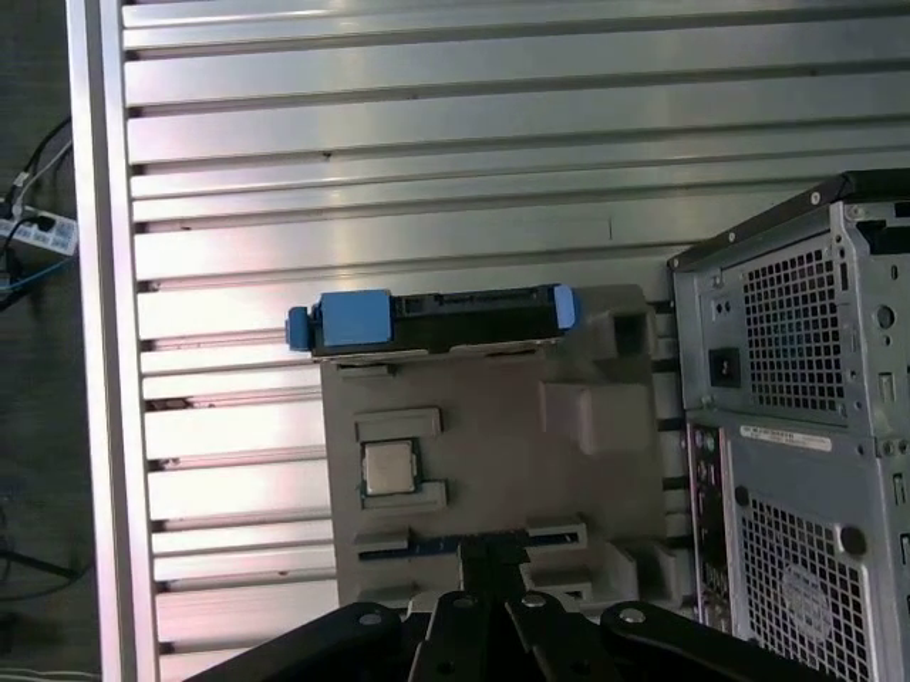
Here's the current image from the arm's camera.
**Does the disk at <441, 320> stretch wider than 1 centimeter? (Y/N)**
Y

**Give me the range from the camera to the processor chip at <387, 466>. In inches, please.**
Maybe 14.1 inches.

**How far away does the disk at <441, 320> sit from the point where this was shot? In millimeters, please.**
I'd estimate 224 millimeters.

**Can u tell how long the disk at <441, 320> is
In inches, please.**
Best guess, 4.3 inches.

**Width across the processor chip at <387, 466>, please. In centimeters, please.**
Looks like 3.4 centimeters.

